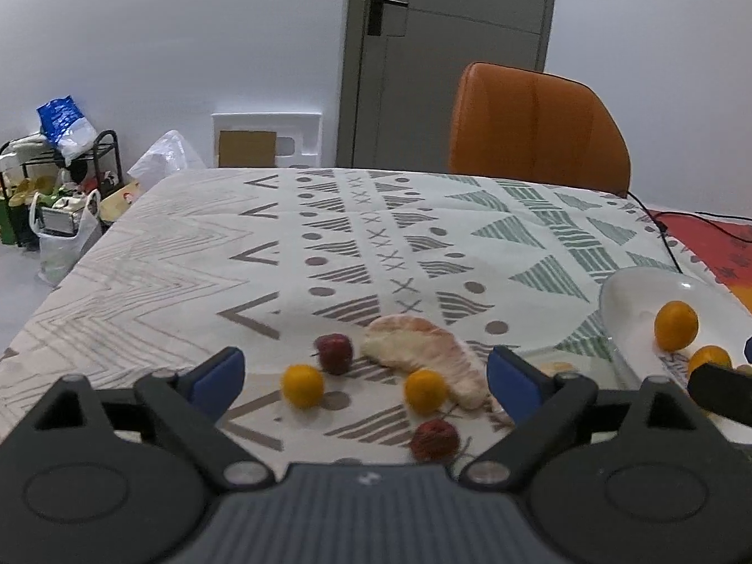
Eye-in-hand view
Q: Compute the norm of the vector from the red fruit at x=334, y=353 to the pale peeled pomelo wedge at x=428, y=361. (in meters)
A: 0.057 meters.
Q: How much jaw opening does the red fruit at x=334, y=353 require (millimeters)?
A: 22 millimeters.
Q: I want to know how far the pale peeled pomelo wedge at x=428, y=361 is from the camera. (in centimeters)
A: 24.5 centimeters.
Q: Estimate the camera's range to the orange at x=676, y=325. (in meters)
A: 0.258 meters.
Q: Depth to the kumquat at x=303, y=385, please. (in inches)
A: 8.5 inches.
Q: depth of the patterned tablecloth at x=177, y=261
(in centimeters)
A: 32.7 centimeters.
